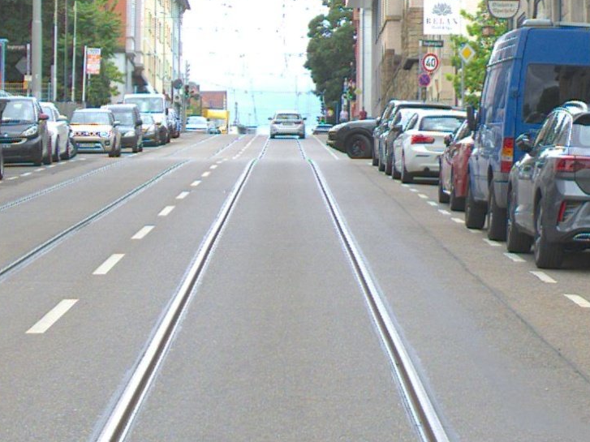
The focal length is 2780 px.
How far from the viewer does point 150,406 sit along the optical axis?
13.9 meters

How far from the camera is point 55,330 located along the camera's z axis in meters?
17.8

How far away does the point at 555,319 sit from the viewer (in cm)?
1929

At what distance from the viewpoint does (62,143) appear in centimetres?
6054

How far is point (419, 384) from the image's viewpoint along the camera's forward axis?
1493cm

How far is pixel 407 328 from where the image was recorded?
18.7 meters

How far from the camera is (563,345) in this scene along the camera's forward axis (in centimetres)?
1747

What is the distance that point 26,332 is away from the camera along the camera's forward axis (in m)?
17.8
